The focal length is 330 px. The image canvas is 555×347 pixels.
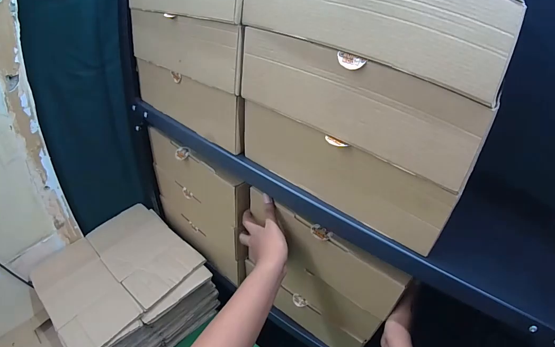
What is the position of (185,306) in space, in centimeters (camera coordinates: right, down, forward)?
(-22.8, 31.8, 71.7)

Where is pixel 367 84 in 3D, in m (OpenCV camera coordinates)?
(0.090, -0.091, 0.315)

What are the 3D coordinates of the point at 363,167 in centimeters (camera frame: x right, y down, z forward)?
(9.9, -0.7, 36.5)

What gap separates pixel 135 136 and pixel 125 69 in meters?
0.166

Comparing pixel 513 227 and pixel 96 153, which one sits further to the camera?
pixel 96 153

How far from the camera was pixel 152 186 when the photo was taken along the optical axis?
2.615ft

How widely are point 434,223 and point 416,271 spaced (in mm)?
80

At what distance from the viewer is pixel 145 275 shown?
0.674 meters

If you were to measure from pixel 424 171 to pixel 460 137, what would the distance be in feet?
0.184

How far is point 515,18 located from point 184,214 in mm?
739

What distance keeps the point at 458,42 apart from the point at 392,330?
16.30 inches

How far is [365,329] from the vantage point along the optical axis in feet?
1.687

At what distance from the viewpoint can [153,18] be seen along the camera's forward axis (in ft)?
1.577

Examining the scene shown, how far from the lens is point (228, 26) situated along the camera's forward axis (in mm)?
386

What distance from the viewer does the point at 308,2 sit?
311mm

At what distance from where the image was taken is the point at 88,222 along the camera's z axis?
0.747m

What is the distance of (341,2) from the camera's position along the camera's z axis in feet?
0.946

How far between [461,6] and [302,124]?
0.231m

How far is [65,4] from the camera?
18.18 inches
